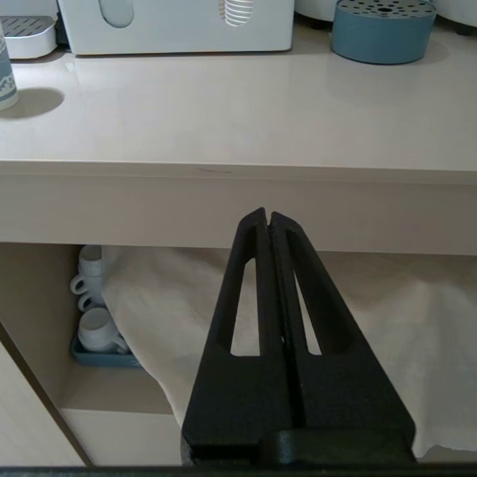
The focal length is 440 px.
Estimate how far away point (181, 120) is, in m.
0.42
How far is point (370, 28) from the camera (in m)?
0.50
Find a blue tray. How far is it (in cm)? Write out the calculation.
Location: (99, 360)
Edges: (71, 345), (127, 367)
Size in the image = √((127 − 71)² + (367 − 345)²) = 60 px
Actual size ≈ 10.6 cm
Distance from the camera = focal length × actual size / size in the image = 440 × 10.6 / 60 = 77.7 cm
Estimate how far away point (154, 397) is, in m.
0.73
